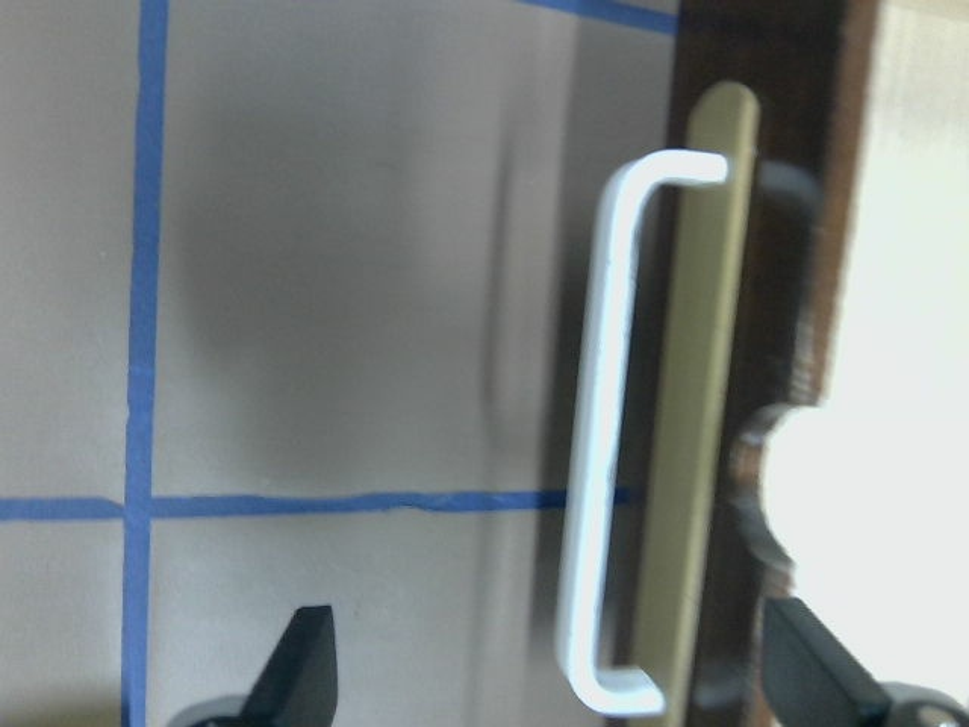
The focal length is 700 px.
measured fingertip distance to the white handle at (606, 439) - 6.0 centimeters.
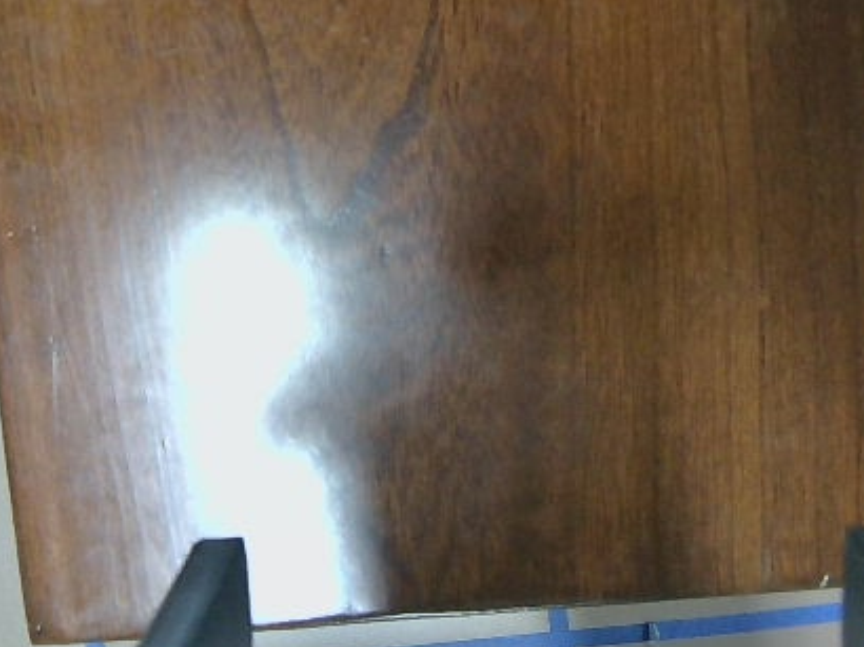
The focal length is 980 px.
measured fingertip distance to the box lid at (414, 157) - 14.0 centimeters.
